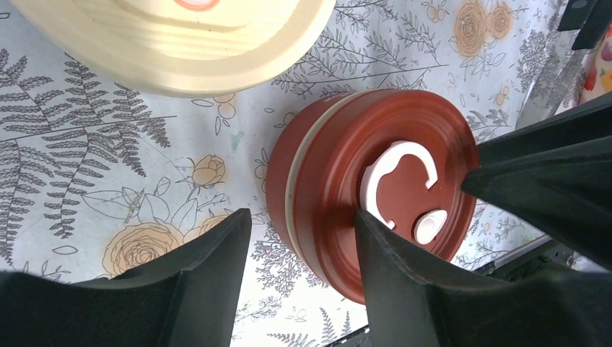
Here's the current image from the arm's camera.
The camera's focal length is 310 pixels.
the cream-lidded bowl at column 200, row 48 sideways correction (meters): 0.034 to the left
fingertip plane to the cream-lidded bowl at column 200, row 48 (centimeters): 1.8
